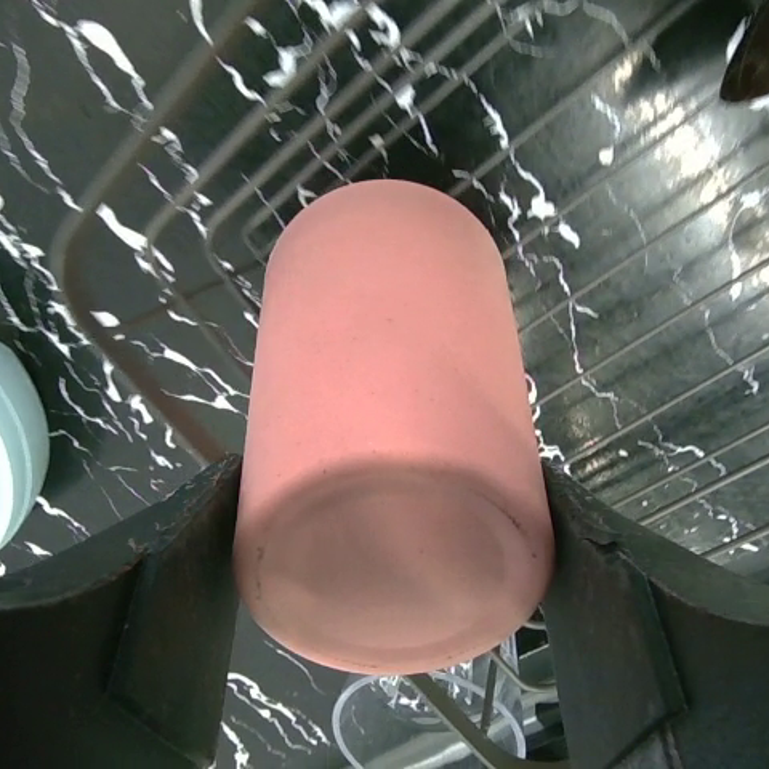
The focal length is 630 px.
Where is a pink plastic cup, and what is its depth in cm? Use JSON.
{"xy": [390, 449], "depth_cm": 10.1}
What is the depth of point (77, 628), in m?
0.063
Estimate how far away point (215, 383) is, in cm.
31.6
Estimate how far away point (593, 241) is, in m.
0.255
